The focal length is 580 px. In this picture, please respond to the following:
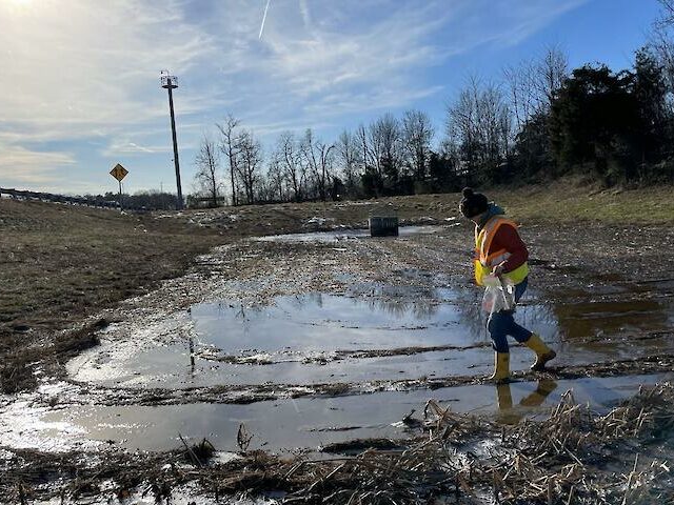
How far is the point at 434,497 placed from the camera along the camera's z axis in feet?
11.7

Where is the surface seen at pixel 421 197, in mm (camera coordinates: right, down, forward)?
(7131, -4643, 48463)

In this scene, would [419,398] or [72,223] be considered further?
[72,223]

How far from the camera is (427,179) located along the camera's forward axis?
6113 cm

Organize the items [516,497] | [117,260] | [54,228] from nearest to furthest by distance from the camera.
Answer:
[516,497] → [117,260] → [54,228]

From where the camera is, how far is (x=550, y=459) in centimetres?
387

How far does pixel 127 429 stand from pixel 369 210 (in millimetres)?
38066

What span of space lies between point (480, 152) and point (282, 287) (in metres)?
50.3

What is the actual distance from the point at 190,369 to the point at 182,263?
1142 centimetres

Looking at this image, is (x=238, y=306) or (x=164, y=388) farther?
(x=238, y=306)

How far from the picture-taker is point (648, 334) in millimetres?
7112

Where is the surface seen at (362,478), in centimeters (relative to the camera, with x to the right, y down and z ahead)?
(17, 146, 374)

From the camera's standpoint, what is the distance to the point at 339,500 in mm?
3554

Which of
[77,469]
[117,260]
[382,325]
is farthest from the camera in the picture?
[117,260]

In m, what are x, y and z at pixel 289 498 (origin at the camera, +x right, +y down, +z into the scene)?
(-0.30, 1.54, 3.63)

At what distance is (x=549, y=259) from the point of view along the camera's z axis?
1451 centimetres

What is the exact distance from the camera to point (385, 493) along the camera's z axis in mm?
3525

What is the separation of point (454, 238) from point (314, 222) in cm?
1596

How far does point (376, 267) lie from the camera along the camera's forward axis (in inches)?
602

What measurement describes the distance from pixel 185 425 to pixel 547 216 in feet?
85.9

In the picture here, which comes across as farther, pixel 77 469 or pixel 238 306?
pixel 238 306

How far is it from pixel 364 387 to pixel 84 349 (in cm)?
420

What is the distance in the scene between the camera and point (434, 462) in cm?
388
